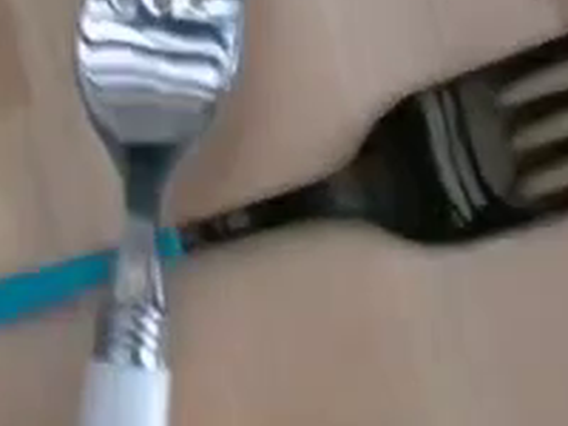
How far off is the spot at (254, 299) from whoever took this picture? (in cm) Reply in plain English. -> From the lens, the spot at (254, 299) is about 14.5 cm away.
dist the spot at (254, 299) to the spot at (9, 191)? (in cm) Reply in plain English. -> Between the spot at (254, 299) and the spot at (9, 191), the distance is 4.4 cm.
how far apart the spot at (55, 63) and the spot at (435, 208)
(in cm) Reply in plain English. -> In the real scene, the spot at (55, 63) and the spot at (435, 208) are separated by 6.5 cm, point to point.
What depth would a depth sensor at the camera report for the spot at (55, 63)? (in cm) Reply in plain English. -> The depth at the spot at (55, 63) is 15.2 cm.
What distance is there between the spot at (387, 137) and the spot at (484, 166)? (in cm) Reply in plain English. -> The 3D distance between the spot at (387, 137) and the spot at (484, 166) comes to 1.5 cm.
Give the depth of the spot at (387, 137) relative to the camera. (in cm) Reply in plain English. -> In camera coordinates, the spot at (387, 137) has a depth of 14.4 cm.
